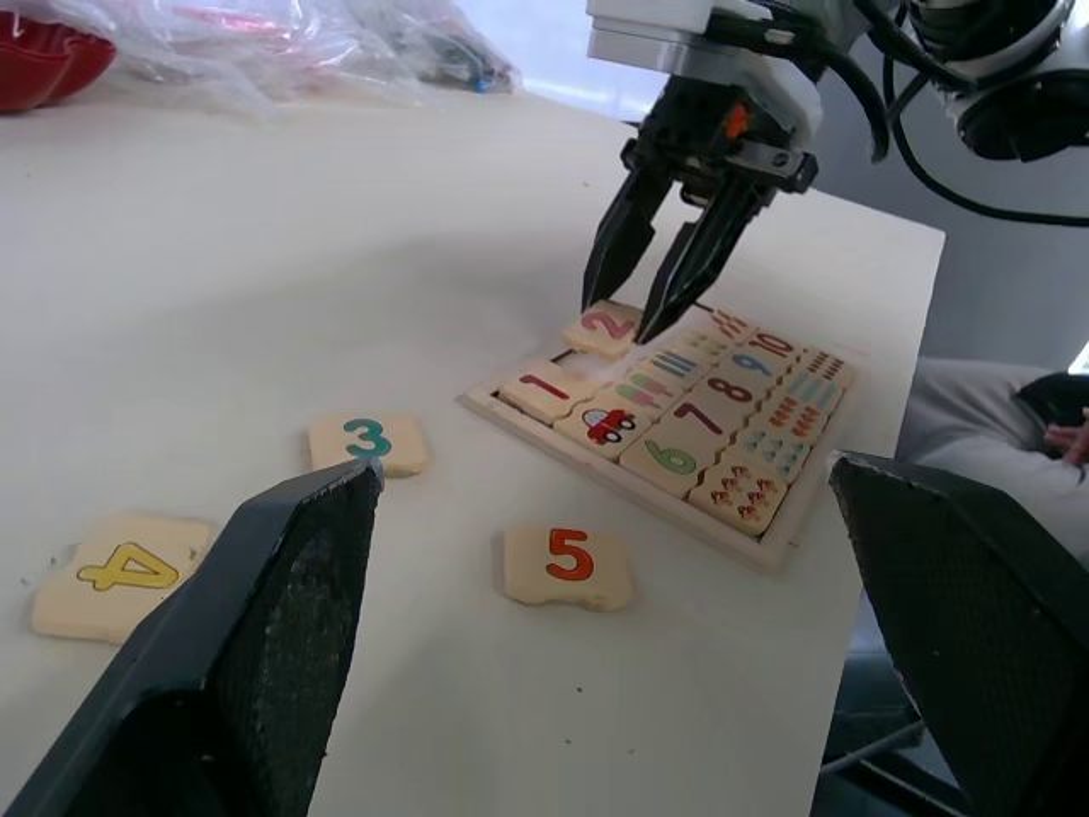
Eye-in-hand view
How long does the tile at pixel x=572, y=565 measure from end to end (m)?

approx. 0.037 m

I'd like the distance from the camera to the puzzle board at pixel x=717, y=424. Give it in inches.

approx. 10.9 in

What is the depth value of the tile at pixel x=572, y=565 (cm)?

approx. 19.2 cm

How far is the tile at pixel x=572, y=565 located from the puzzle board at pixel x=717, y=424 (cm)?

approx. 11.2 cm

